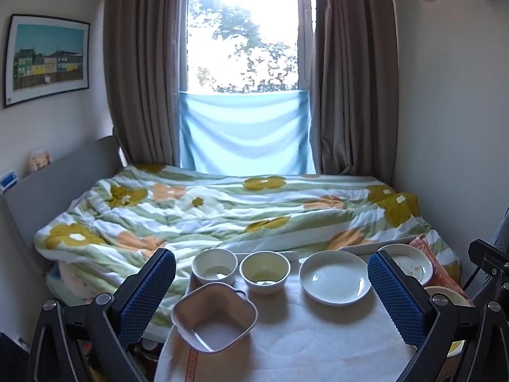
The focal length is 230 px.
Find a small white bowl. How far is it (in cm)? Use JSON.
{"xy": [265, 270], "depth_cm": 53.5}
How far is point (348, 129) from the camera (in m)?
1.474
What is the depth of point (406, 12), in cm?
99.6
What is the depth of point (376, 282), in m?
0.098
